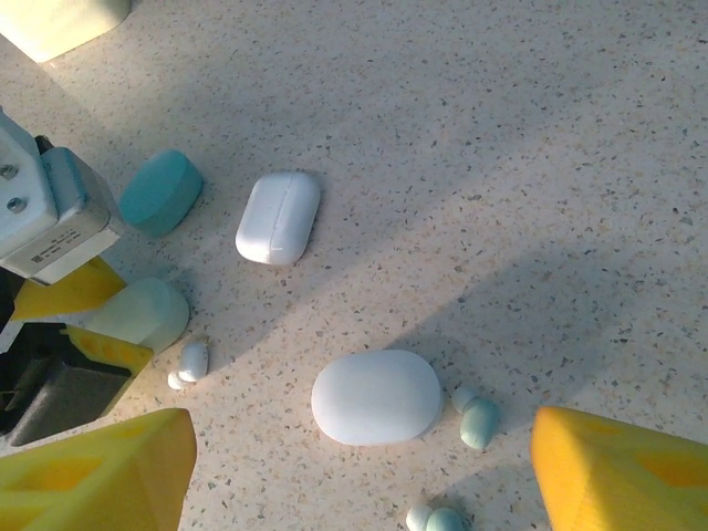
Sideways adjustment for the white oval case @ 376,396 (meters)? Reply in plain English.
Answer: 0.007 m right, more or less.
Estimate the left/right move needed to align the gripper with the light-blue earbud @ 478,420. Use meters. Reply in plain English.
Answer: 0.052 m right, approximately.
How far ahead of your fingertips is the light-blue earbud @ 478,420, counting only the way the gripper faces (meters)? Reply in plain English.
Answer: Roughly 0.072 m ahead of the tips.
How far is it, along the gripper's heading, from the fingertips to the white oval case @ 376,396 (meters)? Reply in plain English.
Answer: About 0.078 m.
